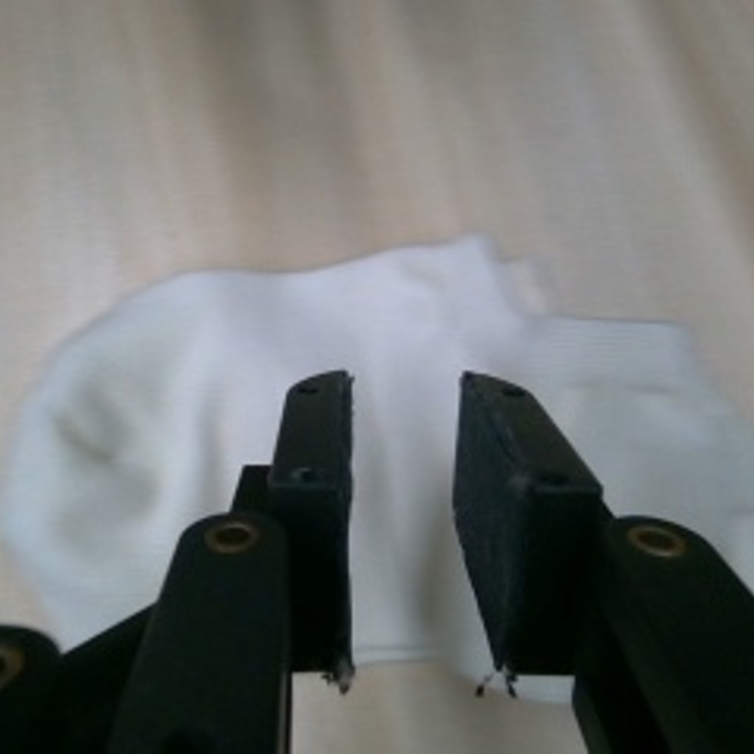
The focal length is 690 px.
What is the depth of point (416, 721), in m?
0.14
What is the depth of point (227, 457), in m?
0.15
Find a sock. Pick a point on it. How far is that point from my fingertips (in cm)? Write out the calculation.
Where the fingertips would meet: at (389, 416), depth ≈ 11.2 cm
Sock: at (190, 362), depth ≈ 15.9 cm
Forward = object depth − fingertip depth = 15.9 − 11.2 = 4.7 cm
Right of the fingertips ≈ -4.2 cm
Down from the fingertips ≈ -1.0 cm
Straight-line distance = √(forward² + right² + down²) = √(4.7² + (-4.2)² + (-1.0)²) = 6.4 cm
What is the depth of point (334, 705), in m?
0.14
